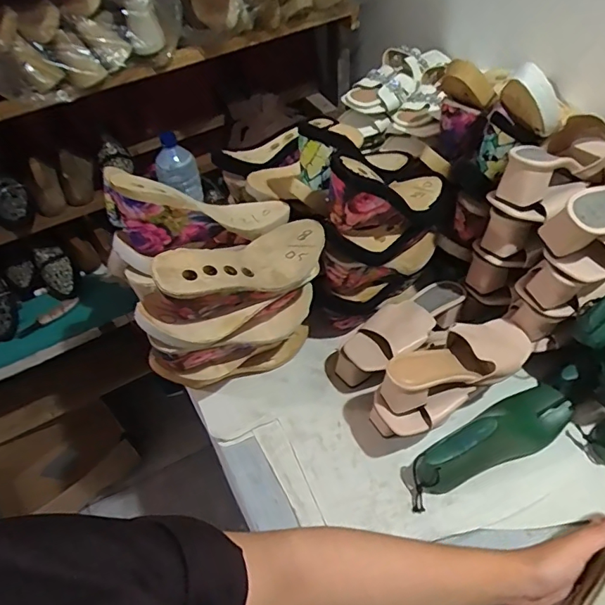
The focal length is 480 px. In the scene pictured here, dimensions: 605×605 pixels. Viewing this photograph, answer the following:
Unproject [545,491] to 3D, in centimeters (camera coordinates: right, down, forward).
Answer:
(32.5, 25.2, 63.8)

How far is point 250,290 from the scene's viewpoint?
565mm

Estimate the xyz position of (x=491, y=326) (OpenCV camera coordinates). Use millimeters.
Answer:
(272, 35, 687)

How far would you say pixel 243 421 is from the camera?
0.719 meters

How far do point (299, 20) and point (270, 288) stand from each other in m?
0.681

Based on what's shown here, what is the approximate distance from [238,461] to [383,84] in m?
0.704

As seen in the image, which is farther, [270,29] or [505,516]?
[270,29]

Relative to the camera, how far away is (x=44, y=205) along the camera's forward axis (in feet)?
3.156

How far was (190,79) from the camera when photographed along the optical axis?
99.6cm

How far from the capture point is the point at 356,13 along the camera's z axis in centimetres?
105.2

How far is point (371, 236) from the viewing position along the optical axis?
70.3 centimetres

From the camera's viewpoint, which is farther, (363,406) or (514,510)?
(363,406)

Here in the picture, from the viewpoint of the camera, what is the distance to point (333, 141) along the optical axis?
2.040 feet

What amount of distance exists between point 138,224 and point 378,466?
1.504 ft

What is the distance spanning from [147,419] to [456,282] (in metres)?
1.082

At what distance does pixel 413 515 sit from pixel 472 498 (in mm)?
85

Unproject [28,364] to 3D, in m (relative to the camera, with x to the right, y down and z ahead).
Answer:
(-0.582, 0.131, 1.013)

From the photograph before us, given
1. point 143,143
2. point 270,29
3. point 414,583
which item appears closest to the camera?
point 414,583

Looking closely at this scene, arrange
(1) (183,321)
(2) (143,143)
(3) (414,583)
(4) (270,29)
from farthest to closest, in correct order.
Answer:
1. (2) (143,143)
2. (4) (270,29)
3. (1) (183,321)
4. (3) (414,583)

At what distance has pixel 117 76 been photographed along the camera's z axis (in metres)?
0.840

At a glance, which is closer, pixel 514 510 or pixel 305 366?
pixel 514 510

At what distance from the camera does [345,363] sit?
2.547ft

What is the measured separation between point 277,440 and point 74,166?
2.276ft
